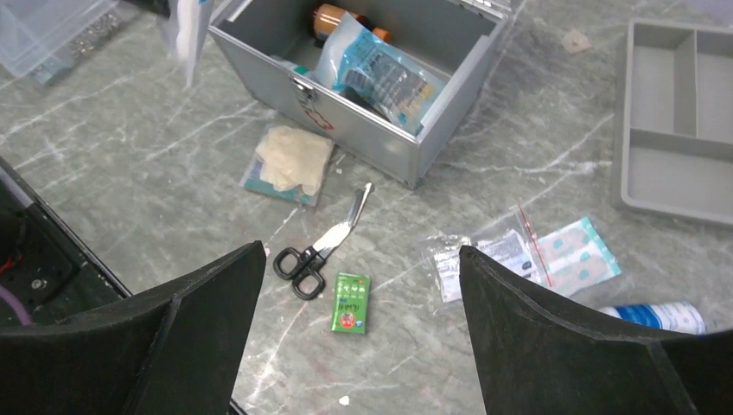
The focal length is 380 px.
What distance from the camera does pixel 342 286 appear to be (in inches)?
14.99

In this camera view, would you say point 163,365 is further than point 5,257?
No

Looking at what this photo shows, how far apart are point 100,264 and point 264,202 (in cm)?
20.2

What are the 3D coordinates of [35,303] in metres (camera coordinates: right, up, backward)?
(-0.376, -0.108, -0.412)

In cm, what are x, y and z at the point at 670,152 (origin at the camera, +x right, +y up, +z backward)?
(33.4, 6.0, -41.6)

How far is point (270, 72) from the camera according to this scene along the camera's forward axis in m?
0.370

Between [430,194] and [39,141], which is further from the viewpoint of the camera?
[39,141]

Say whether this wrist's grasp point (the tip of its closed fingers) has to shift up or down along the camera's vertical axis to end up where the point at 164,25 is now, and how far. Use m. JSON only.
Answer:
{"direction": "up", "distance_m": 0.153}

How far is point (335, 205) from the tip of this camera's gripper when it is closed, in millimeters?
283

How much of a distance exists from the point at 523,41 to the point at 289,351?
46.5 cm

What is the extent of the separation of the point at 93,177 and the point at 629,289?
2.063 feet

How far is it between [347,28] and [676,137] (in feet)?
1.245

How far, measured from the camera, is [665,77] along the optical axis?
0.446 m

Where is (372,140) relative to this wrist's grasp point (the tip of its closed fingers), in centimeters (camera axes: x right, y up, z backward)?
(0.5, 8.3, -21.9)

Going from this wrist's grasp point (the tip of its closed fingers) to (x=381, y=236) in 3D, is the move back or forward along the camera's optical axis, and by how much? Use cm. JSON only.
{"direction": "forward", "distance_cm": 26.5}

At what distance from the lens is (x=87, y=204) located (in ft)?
1.488

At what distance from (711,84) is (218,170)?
59.7 centimetres

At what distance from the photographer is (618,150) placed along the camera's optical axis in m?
0.405

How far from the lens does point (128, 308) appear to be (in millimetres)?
82

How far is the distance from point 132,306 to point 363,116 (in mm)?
271

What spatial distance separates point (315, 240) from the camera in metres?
0.419

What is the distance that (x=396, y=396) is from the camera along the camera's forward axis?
365mm

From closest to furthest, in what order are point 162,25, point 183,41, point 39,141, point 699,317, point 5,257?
1. point 183,41
2. point 162,25
3. point 699,317
4. point 5,257
5. point 39,141

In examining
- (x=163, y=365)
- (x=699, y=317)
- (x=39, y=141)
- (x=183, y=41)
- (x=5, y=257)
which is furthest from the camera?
(x=39, y=141)

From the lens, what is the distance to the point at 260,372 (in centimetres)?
38.2

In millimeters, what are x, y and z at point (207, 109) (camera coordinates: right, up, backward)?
(-214, 124, -481)

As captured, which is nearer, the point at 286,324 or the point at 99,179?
the point at 286,324
